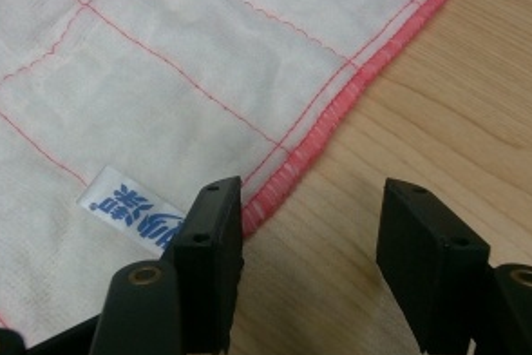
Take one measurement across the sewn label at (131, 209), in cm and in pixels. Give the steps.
Real size: about 1.3 cm
Edges: (119, 229), (144, 189)
Apparent size = sqrt((144 - 119)^2 + (229 - 189)^2) = 47 px
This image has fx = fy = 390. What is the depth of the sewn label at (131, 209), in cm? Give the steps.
Distance from the camera = focal length * real size / apparent size = 390 * 1.3 / 47 = 10.8 cm
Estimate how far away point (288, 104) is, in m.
0.134
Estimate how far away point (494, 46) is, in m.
0.156
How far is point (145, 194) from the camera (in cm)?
11.5
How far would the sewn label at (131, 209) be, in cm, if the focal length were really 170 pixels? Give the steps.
Distance from the camera = focal length * real size / apparent size = 170 * 1.3 / 47 = 4.7 cm
